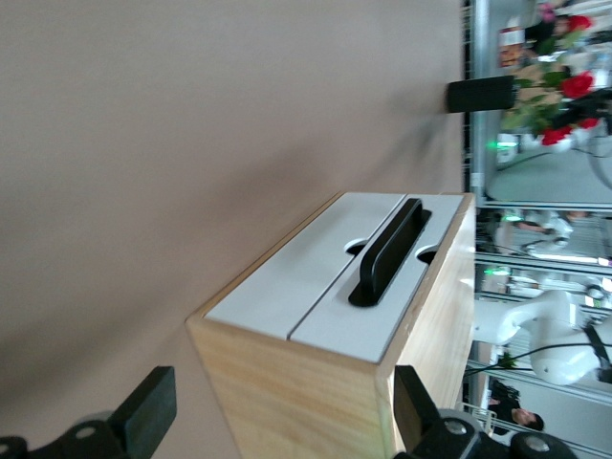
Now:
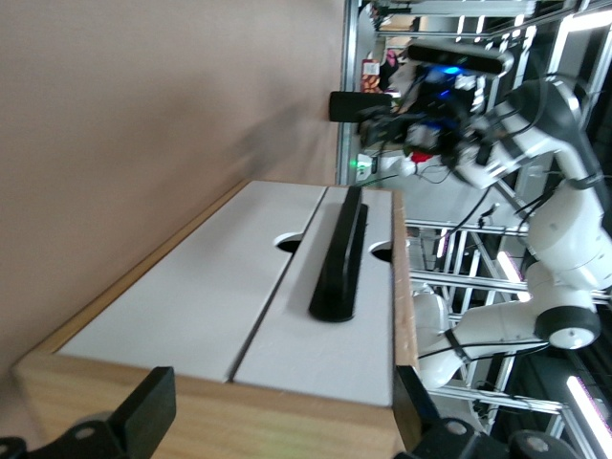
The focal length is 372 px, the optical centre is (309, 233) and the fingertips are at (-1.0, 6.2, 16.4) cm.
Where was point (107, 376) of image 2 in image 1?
[225, 330]
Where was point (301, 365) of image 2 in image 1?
[331, 333]
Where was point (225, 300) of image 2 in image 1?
[298, 289]
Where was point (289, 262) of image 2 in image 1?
[349, 263]
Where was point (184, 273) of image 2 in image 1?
[279, 269]
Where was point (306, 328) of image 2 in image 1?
[343, 310]
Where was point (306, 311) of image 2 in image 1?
[347, 299]
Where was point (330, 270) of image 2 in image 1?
[362, 269]
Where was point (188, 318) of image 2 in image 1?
[275, 300]
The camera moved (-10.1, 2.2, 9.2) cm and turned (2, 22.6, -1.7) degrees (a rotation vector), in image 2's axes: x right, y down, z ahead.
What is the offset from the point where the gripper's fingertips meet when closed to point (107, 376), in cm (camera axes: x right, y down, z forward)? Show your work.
In image 1: (225, 330)
Lens distortion: small
Without the rotation = (225, 330) rotated by (-2, -22.6, 1.7) degrees = (39, 359)
Shift in x = 39 - 107 = -68 px
Pixels from centre = 39 - 309 = -270 px
Depth = (focal length * move right - pixels from centre * move ahead) / shift = (372 * (-10.1) - (-270) * 9.2) / (-68) = (-3757.2 - (-2484)) / (-68) = -1273.2 / (-68) = 18.7 cm
Right of the camera = (x - centre x) * depth / focal length = (107 - 309) * 18.7 / 372 = -10.2 cm
Down from the camera = (y - centre y) * depth / focal length = (376 - 233) * 18.7 / 372 = 7.2 cm
From the fingertips = (right, down, depth) - fingertips = (-10.2, 7.2, 18.7) - (-1.0, 6.2, 16.4) = (-9.2, 1.0, 2.3) cm
Between the fingers? no
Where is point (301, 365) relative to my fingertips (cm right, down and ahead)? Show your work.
In image 1: (331, 333)
Lens distortion: small
Without the rotation = (331, 333) rotated by (-2, -22.6, 1.7) degrees = (175, 352)
Shift in x = 175 - 301 = -126 px
Pixels from centre = 175 - 309 = -134 px
Depth = (focal length * move right - pixels from centre * move ahead) / shift = (372 * (-10.1) - (-134) * 9.2) / (-126) = (-3757.2 - (-1232.8)) / (-126) = -2524.4 / (-126) = 20.0 cm
Right of the camera = (x - centre x) * depth / focal length = (301 - 309) * 20.0 / 372 = -0.4 cm
Down from the camera = (y - centre y) * depth / focal length = (365 - 233) * 20.0 / 372 = 7.1 cm
From the fingertips = (right, down, depth) - fingertips = (-0.4, 7.1, 20.0) - (-1.0, 6.2, 16.4) = (0.6, 0.9, 3.6) cm
Between the fingers? no
